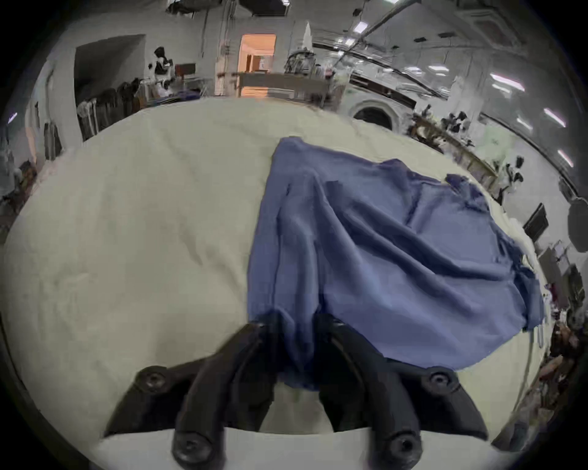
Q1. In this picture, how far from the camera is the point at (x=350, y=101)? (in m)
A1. Approximately 1.008 m.

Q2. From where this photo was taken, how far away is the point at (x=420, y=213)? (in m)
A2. 0.223 m.

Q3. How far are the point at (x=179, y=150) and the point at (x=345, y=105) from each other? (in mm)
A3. Around 1317 mm, point to point.

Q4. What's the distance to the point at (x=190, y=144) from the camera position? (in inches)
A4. I'd say 8.5 in.

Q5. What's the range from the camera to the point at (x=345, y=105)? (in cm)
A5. About 103.6 cm.

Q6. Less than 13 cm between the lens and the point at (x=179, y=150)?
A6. No.

